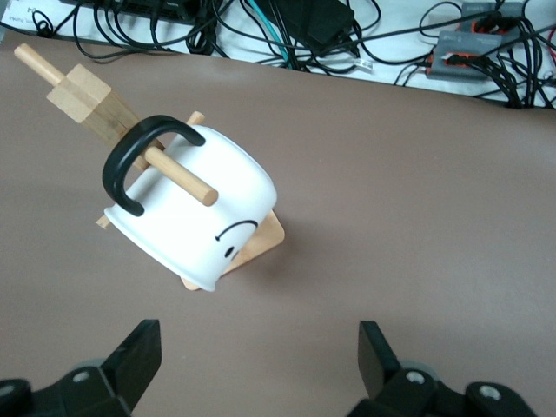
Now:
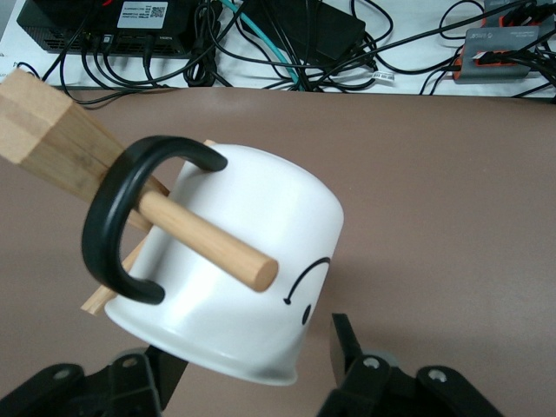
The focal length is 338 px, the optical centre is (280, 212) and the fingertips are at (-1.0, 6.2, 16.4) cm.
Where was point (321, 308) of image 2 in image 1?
[272, 262]
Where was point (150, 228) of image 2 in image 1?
[147, 167]
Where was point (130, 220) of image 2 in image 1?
[136, 161]
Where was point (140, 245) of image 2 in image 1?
[136, 178]
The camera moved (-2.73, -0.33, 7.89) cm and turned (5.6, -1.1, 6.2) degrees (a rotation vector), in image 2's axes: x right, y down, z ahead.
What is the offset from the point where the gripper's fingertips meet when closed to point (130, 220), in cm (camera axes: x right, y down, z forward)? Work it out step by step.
In image 1: (136, 161)
Lens distortion: small, but the parallax is too slight for a reliable depth
Depth by eye ≈ 14.5 cm
Right of the camera = (x - centre x) · depth / focal length = (130 - 280) · 14.5 / 338 = -6.4 cm
Down from the camera = (y - centre y) · depth / focal length = (220 - 212) · 14.5 / 338 = 0.3 cm
From the fingertips = (right, down, depth) - fingertips = (-6.4, 0.3, 14.5) - (-1.0, 6.2, 16.4) = (-5.4, -5.9, -1.9) cm
Between the fingers? no
